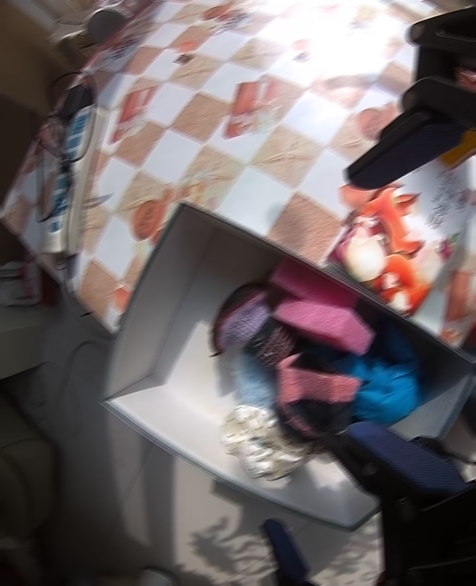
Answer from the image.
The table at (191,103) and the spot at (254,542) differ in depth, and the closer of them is the table at (191,103).
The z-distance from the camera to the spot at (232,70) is 294 millimeters.
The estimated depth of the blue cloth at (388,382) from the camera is 210 millimeters.
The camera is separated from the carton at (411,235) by 203 millimeters.
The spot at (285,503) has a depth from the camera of 205 millimeters.
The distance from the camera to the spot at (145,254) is 327 millimeters.
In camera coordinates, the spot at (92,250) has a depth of 344 millimeters.
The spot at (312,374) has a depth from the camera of 205 millimeters.
